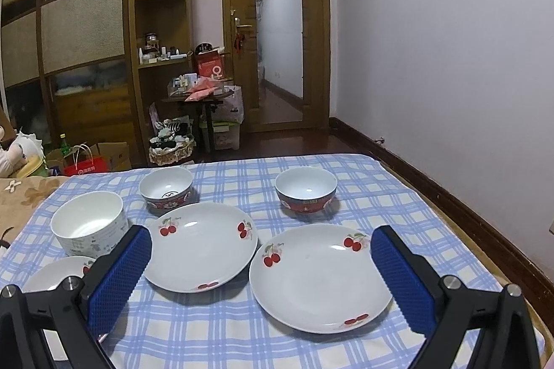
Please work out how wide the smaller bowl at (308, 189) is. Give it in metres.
Maybe 0.107 m.
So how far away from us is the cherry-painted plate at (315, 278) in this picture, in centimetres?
About 31.3 cm.
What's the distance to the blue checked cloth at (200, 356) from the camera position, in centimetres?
Approximately 21.3 cm.
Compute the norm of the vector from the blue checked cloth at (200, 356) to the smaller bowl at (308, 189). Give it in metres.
Estimated: 0.343 m.
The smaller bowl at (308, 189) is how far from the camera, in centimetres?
Roughly 47.8 cm.
